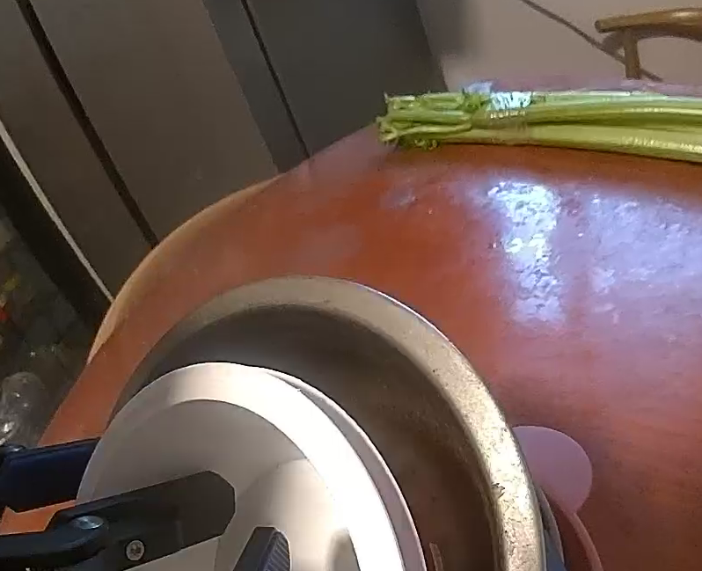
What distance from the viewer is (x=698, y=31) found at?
2.918 feet

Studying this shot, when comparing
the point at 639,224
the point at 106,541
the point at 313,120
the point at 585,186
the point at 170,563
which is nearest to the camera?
the point at 106,541

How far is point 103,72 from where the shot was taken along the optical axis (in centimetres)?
92.0

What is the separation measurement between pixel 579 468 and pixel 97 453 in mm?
155

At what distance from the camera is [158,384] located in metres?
0.129

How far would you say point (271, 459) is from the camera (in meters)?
0.143

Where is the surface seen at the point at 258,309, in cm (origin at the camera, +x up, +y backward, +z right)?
(-0.6, -13.9, -2.4)

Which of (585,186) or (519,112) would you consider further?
(519,112)

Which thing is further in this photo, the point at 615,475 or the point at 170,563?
the point at 615,475

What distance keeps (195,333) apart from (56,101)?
1.194m

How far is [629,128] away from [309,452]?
0.405 meters

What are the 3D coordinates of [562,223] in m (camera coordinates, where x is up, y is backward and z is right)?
(0.046, -0.346, 0.140)

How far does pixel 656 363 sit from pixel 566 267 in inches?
3.65

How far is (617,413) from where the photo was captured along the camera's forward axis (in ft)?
0.712

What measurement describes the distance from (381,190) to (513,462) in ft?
1.272

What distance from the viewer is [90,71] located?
93.9cm

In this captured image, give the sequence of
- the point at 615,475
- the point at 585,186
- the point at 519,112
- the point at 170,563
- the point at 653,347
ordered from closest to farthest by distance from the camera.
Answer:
the point at 170,563, the point at 615,475, the point at 653,347, the point at 585,186, the point at 519,112

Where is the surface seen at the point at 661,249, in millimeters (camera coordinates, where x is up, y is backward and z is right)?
(30, -294, 187)

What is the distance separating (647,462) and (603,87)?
0.467 m

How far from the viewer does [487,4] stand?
1152 mm

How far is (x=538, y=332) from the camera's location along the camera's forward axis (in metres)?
0.274

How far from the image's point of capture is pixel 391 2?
44.04 inches

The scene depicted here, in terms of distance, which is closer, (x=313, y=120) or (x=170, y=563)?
(x=170, y=563)
